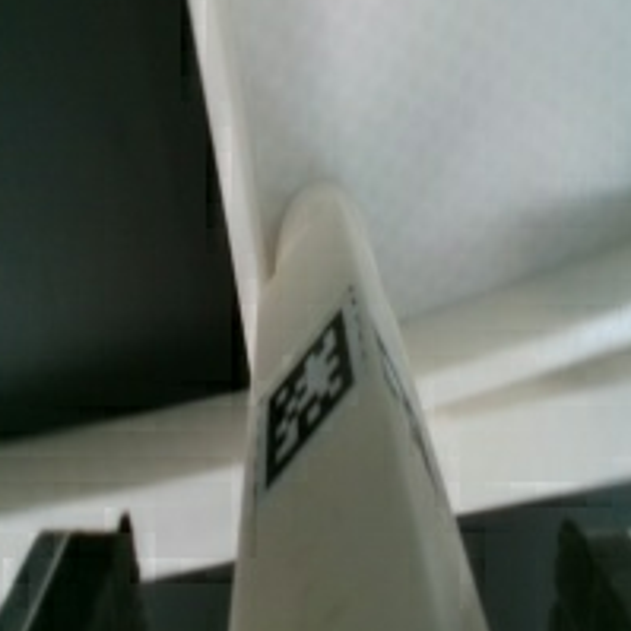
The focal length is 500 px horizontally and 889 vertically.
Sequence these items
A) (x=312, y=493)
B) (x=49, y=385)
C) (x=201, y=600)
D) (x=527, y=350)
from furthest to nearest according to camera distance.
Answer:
1. (x=201, y=600)
2. (x=49, y=385)
3. (x=527, y=350)
4. (x=312, y=493)

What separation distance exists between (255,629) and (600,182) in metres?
0.160

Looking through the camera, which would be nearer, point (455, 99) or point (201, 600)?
point (455, 99)

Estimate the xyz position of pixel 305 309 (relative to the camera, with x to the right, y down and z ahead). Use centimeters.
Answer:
(-0.2, -0.1, 10.3)

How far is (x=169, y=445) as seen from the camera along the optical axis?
0.180m

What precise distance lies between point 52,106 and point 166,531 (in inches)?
3.48

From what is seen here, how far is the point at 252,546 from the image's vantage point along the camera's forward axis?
8.3 centimetres

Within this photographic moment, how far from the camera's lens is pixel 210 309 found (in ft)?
0.602

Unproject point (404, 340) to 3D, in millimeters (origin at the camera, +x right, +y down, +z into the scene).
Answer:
(32, 5, 179)

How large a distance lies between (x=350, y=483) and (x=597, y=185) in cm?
14.4

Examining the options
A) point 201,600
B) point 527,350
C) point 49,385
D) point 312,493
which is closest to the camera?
point 312,493

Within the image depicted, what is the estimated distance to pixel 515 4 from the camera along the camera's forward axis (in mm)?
163

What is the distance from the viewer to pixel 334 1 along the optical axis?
0.526ft

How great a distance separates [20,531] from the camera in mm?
170

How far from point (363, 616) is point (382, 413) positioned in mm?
24

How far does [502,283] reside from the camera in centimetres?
18.4

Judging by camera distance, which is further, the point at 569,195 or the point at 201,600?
the point at 201,600

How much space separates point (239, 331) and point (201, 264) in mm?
20

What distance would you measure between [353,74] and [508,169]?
5.8 cm

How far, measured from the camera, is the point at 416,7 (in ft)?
0.531

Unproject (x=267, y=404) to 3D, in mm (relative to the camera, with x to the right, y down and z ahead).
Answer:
(-10, 11, 105)

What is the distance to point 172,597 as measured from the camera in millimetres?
211

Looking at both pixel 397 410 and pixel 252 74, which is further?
pixel 252 74
